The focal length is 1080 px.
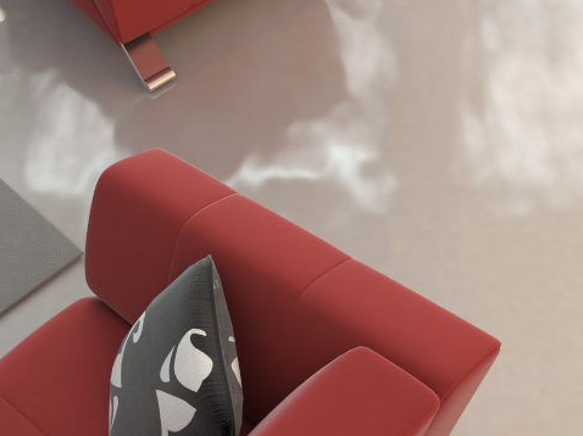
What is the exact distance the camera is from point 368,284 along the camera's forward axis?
2.01 m

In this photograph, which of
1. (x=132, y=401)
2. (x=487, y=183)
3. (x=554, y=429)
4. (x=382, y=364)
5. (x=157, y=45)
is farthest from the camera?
(x=157, y=45)

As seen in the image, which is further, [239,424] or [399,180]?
[399,180]

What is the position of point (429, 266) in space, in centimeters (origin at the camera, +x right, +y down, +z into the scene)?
(37, 13, 290)

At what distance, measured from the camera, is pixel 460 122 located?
3234 millimetres

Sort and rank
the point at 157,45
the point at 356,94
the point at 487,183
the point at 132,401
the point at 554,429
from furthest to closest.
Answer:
the point at 157,45, the point at 356,94, the point at 487,183, the point at 554,429, the point at 132,401

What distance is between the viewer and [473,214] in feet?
9.85

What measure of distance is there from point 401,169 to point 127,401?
1343 millimetres

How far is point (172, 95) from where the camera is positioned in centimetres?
341

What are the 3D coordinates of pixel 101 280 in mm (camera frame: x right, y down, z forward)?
(-415, 137, 2353)

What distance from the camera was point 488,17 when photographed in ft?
11.6

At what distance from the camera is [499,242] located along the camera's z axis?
9.62 ft

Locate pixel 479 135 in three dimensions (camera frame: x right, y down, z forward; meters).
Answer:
(0.55, -0.24, 3.19)

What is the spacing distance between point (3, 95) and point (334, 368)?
2.00 meters

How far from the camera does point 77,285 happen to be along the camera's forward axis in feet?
9.65

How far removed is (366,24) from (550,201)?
3.03ft

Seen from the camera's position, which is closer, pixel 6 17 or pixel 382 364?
pixel 382 364

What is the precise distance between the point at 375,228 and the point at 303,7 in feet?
3.23

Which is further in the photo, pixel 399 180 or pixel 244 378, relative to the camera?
pixel 399 180

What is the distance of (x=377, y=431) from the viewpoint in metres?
1.76

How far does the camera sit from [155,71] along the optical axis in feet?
11.2

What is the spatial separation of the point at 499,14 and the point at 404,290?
1.79 m

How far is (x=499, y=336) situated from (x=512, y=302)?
115 millimetres
